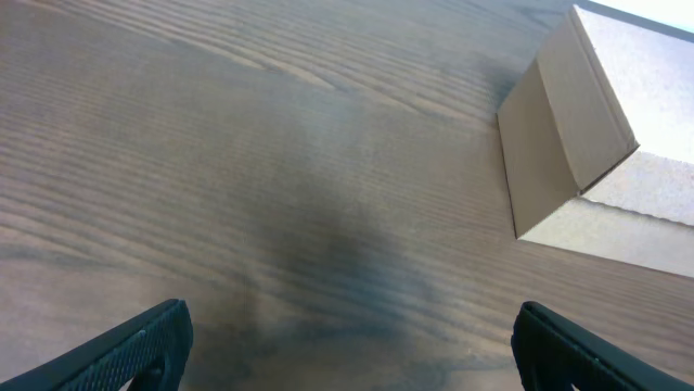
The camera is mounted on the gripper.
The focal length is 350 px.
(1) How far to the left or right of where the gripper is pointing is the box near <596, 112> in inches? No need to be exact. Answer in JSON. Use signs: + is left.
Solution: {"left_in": -5}
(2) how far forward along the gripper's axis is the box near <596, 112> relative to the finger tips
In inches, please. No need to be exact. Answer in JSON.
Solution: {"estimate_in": 5}
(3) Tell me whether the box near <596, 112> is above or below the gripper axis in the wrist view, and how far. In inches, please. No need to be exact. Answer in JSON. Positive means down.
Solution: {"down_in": -1}
